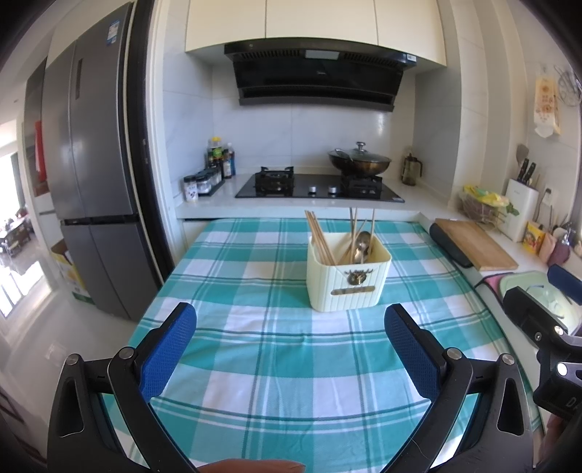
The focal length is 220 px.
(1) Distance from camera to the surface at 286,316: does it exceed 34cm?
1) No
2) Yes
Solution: 2) Yes
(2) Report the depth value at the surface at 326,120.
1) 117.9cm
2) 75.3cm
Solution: 1) 117.9cm
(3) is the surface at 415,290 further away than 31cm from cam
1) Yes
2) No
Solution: 1) Yes
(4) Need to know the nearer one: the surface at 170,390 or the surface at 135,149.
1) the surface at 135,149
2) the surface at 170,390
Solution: 2) the surface at 170,390
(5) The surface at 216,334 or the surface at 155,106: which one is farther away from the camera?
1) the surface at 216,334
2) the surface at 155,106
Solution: 2) the surface at 155,106
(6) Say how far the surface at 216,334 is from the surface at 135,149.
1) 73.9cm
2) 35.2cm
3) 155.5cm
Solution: 1) 73.9cm
